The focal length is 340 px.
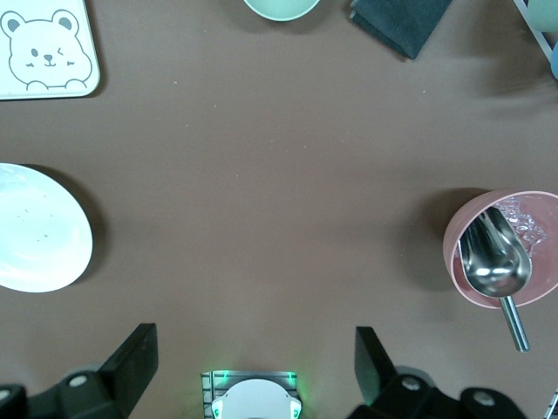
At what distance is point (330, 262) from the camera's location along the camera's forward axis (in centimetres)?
60.8

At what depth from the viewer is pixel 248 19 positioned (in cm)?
46.8

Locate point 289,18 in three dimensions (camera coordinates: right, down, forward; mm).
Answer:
(11, -246, 429)

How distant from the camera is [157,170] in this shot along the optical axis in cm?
54.1

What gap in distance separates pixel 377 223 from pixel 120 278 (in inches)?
18.45

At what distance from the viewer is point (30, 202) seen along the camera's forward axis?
547mm

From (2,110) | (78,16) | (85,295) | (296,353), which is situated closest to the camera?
(78,16)

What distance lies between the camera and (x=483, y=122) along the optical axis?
52.6cm

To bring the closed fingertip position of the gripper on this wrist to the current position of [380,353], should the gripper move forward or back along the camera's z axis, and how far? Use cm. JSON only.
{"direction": "back", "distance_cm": 4.0}

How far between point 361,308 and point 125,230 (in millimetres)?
452

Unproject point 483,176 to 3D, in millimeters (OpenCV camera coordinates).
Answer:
(337, -57, 558)

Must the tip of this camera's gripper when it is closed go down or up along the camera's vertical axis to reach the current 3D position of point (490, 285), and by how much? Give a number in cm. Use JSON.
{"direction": "down", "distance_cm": 5.8}

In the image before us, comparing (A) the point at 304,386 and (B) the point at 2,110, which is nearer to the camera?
(B) the point at 2,110

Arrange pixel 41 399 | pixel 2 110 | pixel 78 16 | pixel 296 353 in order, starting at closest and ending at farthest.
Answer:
1. pixel 41 399
2. pixel 78 16
3. pixel 2 110
4. pixel 296 353

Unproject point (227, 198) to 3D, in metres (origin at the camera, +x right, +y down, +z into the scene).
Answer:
(-0.088, -0.020, 0.560)

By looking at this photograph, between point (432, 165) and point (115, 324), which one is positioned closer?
point (432, 165)

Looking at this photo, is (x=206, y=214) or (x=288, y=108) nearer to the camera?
(x=288, y=108)

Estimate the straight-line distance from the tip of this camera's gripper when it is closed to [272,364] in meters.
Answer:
0.583

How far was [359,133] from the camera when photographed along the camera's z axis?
528 mm

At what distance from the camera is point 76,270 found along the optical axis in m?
0.563

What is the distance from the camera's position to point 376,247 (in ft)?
1.968

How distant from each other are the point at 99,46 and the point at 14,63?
12.5 cm

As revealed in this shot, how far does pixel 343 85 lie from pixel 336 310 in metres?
0.404

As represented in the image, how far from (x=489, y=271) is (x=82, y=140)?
2.227 ft

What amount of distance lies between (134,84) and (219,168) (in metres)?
0.174

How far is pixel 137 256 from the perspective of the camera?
594 millimetres

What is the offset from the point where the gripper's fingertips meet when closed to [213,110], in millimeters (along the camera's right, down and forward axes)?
(-92, -212, 346)
